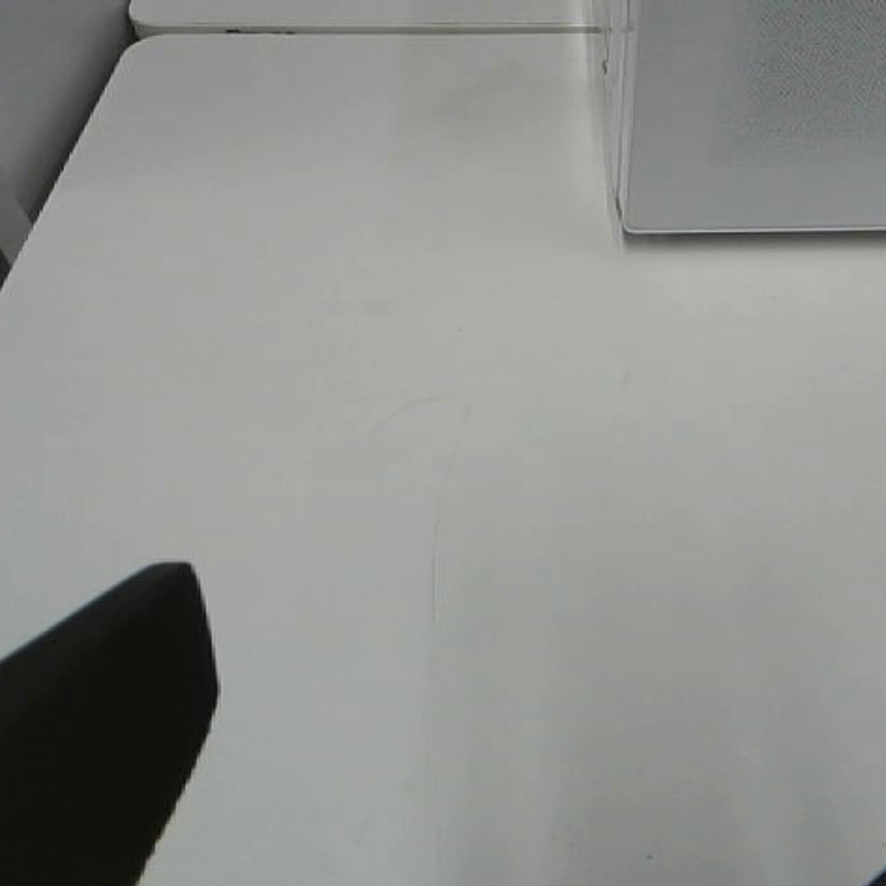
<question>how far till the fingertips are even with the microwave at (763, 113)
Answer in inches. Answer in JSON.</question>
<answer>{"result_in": 15.7}</answer>
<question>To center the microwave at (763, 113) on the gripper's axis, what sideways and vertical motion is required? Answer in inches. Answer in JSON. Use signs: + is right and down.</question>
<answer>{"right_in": 4.0, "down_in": -1.8}</answer>
